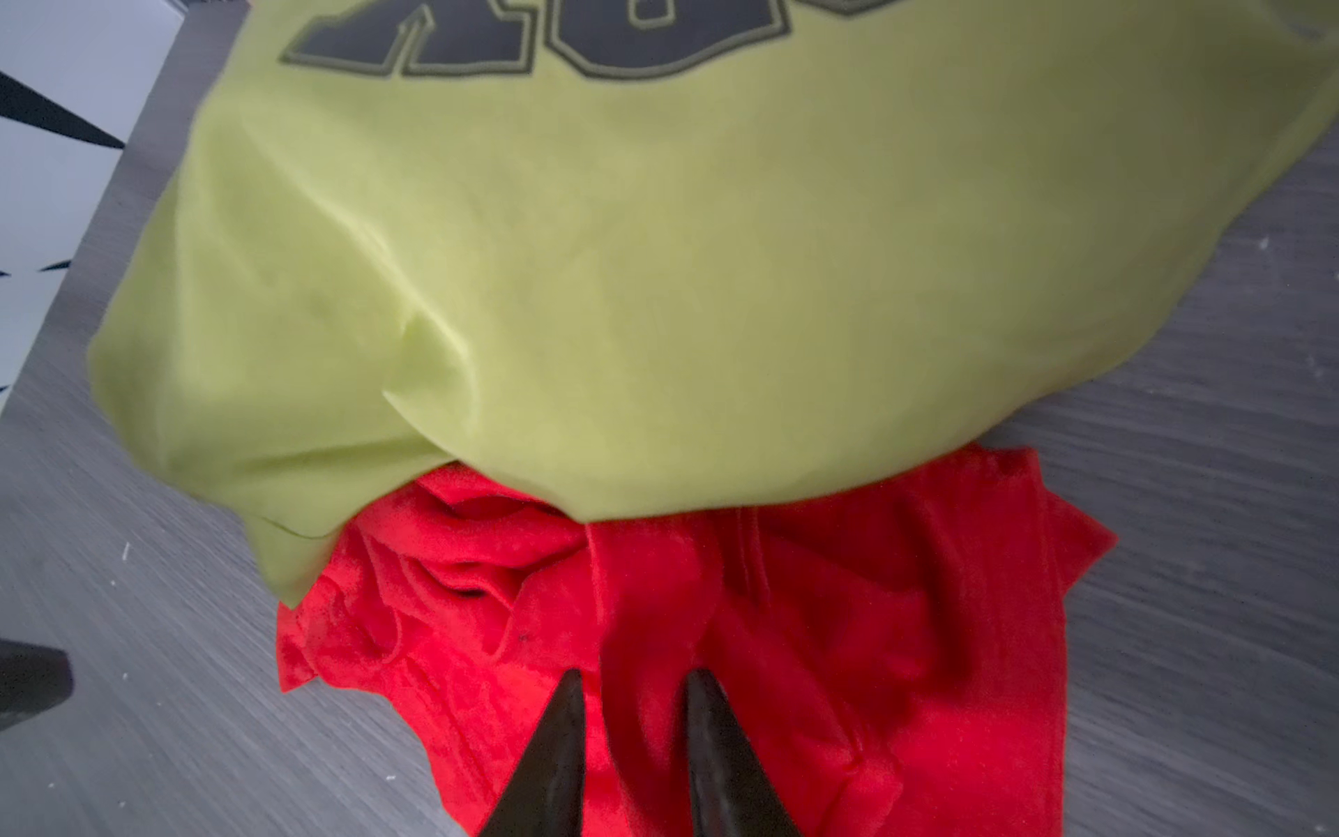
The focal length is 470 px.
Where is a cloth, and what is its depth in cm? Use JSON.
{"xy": [867, 612], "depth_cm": 12.9}
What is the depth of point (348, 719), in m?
0.201
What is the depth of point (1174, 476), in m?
0.124
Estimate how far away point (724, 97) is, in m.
0.070
